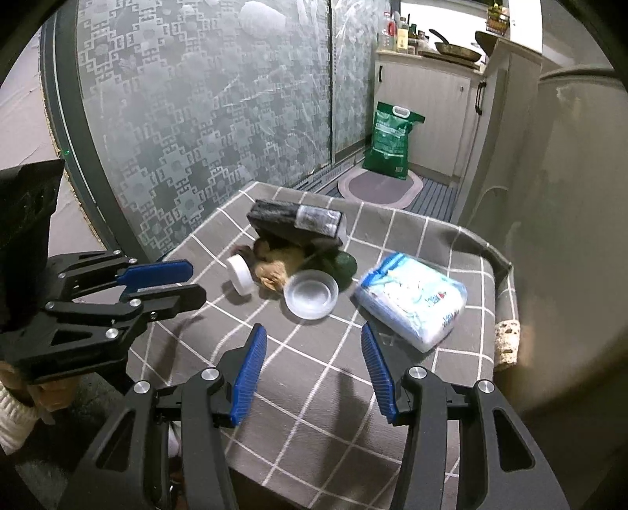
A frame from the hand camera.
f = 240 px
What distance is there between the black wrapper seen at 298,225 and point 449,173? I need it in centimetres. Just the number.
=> 137.4
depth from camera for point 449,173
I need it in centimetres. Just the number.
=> 116.9
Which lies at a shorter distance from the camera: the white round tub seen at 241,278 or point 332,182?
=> white round tub seen at 241,278
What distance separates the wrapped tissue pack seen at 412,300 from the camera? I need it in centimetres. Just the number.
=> 15.1
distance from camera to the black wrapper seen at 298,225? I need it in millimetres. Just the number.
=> 173
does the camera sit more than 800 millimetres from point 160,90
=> no
